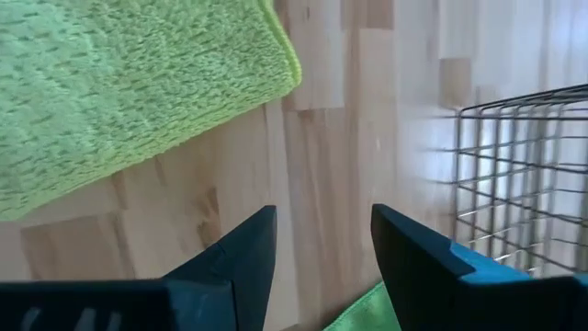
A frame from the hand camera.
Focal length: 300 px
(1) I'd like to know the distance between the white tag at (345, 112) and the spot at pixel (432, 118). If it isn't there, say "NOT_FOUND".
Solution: NOT_FOUND
(2) Estimate the distance that separates the spot at pixel (398, 169) and the towel at (120, 92). If it isn't there, say "NOT_FOUND".
Solution: 18.2 cm
